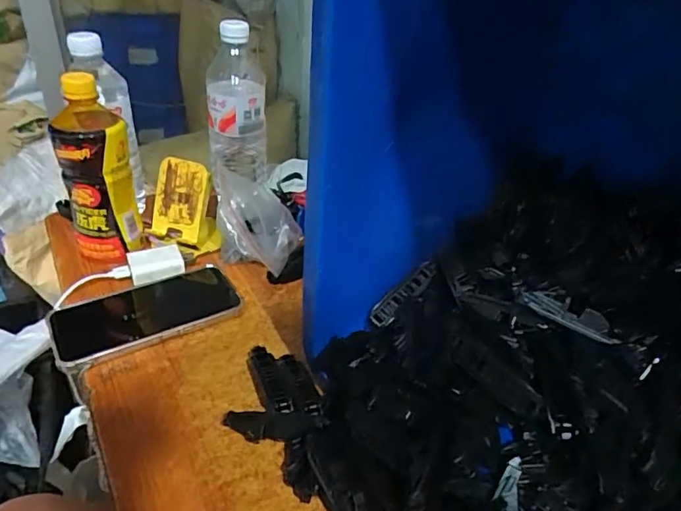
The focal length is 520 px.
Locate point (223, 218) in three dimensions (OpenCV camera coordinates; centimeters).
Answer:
(-12.6, -3.9, 55.5)

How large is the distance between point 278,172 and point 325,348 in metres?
0.37

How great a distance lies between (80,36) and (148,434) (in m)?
0.40

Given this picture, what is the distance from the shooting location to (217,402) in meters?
0.42

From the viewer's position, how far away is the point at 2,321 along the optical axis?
0.85 m

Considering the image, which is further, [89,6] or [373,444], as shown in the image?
[89,6]

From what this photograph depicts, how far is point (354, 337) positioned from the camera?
0.43m

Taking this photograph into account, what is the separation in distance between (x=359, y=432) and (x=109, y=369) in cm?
22.8

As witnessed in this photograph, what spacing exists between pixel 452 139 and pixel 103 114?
350 millimetres

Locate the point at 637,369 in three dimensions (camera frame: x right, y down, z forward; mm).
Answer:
(193, 74, 336)

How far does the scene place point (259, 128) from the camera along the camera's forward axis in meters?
0.63

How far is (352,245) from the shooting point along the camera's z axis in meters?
0.43

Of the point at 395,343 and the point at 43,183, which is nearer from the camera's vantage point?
the point at 395,343

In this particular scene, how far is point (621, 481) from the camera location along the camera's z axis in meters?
0.30

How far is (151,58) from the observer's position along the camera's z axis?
1.88m

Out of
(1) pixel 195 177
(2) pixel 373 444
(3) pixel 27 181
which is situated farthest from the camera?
(3) pixel 27 181

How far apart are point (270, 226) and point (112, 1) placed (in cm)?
152.1

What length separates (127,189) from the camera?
1.800 ft

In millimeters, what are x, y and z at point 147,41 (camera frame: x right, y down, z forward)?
(-680, -752, 1816)

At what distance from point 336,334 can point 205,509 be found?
160mm

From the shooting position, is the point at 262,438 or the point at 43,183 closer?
the point at 262,438

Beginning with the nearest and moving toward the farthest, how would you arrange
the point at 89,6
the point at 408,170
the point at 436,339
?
the point at 436,339 < the point at 408,170 < the point at 89,6

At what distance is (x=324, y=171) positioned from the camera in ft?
1.21
